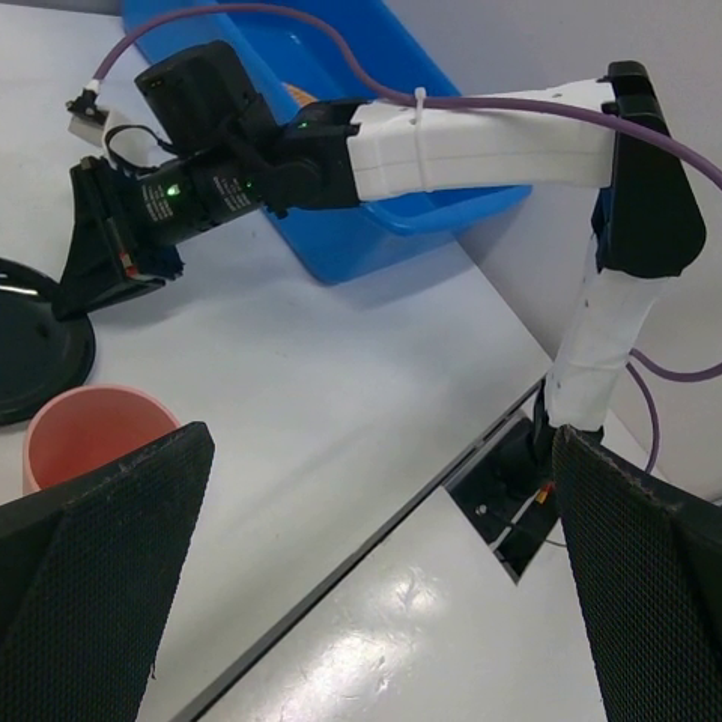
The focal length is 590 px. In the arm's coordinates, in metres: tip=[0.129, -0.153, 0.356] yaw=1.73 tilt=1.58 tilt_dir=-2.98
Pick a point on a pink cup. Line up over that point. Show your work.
Pink cup: at (92, 424)
Going straight down, the gripper lands at: (89, 679)
Error right in the picture ≈ -0.055 m
Error up in the picture ≈ 0.122 m
Picture right, in the arm's axes = (cos(yaw), sin(yaw)) = (cos(1.73), sin(1.73)) = (-0.159, 0.987)
Picture up, in the arm's axes = (-sin(yaw), cos(yaw)) = (-0.987, -0.159)
Move = error right × picture right + error up × picture up = -0.055 × (-0.159, 0.987) + 0.122 × (-0.987, -0.159) = (-0.112, -0.074) m
New position = tip + move = (0.129, -0.153) + (-0.112, -0.074) = (0.017, -0.227) m
Distance to move = √((-0.112)² + (-0.074)²) = 0.134 m
Lined up before the move (within 0.02 m)? 0.134 ≥ 0.02, so no
